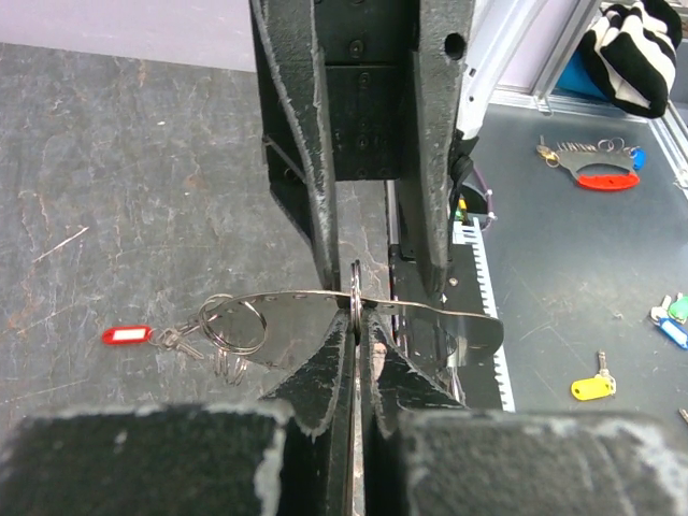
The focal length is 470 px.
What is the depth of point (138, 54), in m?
0.780
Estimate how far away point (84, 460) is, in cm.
3.1
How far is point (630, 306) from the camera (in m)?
0.611
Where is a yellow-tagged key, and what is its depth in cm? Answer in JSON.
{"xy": [591, 387], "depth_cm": 52.9}
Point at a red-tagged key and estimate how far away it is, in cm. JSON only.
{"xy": [119, 335], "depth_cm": 48.1}
